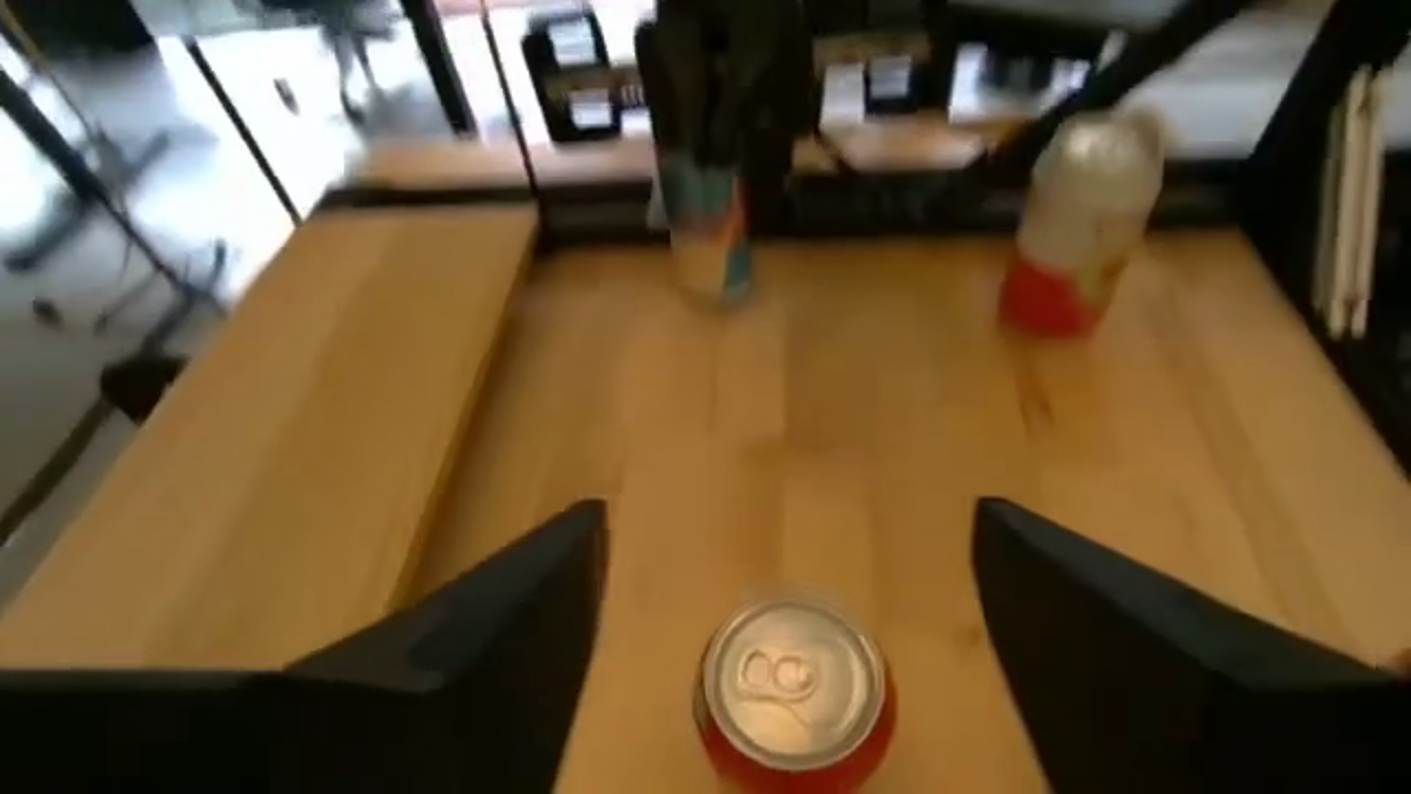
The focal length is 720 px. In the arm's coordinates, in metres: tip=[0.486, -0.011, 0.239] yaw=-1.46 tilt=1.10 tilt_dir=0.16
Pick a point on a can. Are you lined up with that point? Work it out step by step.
Can: pixel (796, 693)
Going straight down, the gripper lands at: (785, 770)
Offset right in the picture: about 0.005 m
Offset up in the picture: about 0.021 m
Picture right, in the arm's axes = (cos(yaw), sin(yaw)) = (cos(-1.46), sin(-1.46)) = (0.111, -0.994)
Picture up, in the arm's axes = (-sin(yaw), cos(yaw)) = (0.994, 0.111)
Move = offset right * picture right + offset up * picture up = 0.005 * (0.111, -0.994) + 0.021 * (0.994, 0.111) = (0.021, -0.003) m
New position = tip + move = (0.486, -0.011) + (0.021, -0.003) = (0.507, -0.014) m
Length of the move = sqrt(0.021^2 + (-0.003)^2) = 0.021 m
Lined up (within 0.02 m)? 0.021 >= 0.02, so no
